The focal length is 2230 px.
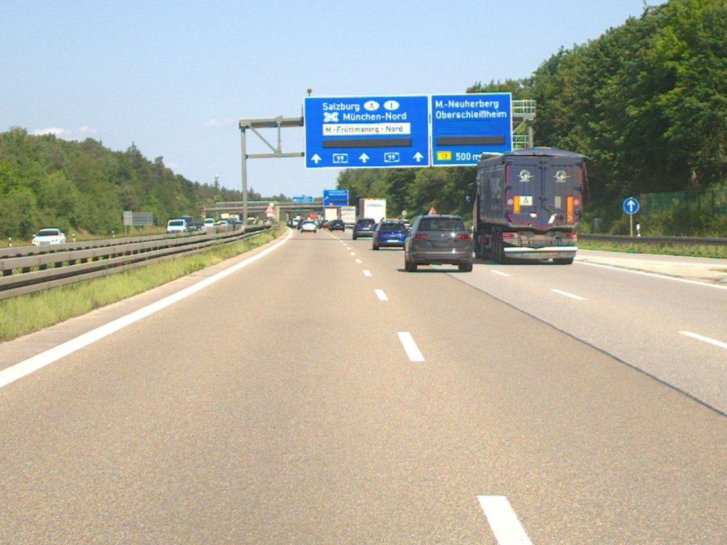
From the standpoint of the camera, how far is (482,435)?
1539cm

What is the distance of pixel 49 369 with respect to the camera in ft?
71.0

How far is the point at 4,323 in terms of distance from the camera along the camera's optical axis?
1027 inches

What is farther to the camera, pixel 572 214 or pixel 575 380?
pixel 572 214

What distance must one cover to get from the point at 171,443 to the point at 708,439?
11.8 feet

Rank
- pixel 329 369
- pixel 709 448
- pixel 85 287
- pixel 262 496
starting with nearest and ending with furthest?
pixel 262 496 < pixel 709 448 < pixel 329 369 < pixel 85 287

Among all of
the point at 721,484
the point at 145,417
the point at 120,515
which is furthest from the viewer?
the point at 145,417

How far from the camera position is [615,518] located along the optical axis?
36.8ft

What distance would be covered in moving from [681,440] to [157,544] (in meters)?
5.72

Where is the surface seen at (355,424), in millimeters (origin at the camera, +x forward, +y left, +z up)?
(16249, 58, -1093)

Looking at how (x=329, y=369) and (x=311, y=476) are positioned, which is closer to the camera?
(x=311, y=476)

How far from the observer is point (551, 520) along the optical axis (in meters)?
11.1

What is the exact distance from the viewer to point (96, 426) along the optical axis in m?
15.9

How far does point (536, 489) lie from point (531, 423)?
392 centimetres

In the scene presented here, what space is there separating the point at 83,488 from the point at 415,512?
200cm

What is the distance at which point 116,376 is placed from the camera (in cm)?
2066

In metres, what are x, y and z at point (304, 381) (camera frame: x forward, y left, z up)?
(20.03, 0.53, -0.97)

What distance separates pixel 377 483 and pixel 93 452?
2.36 m

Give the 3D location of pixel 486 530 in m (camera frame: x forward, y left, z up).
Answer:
(10.78, -0.59, -1.23)

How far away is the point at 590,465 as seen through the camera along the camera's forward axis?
533 inches

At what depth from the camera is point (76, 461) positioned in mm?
13634

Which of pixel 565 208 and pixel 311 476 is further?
pixel 565 208

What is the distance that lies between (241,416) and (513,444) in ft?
8.90
